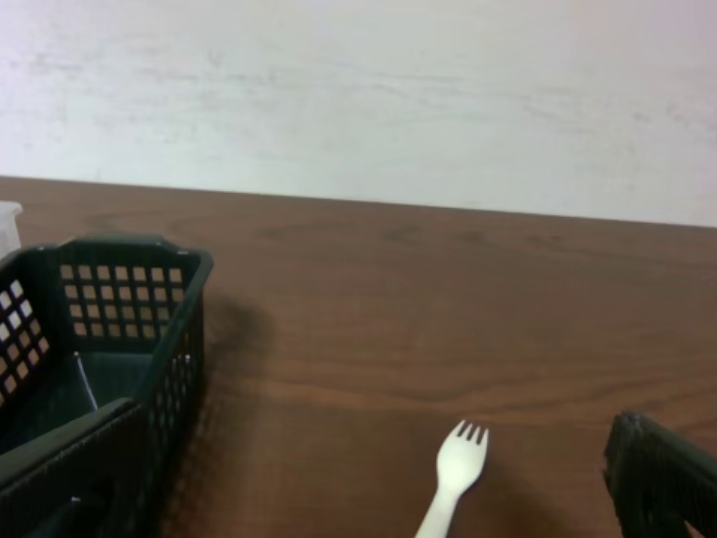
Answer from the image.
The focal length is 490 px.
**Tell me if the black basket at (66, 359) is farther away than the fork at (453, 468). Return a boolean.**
True

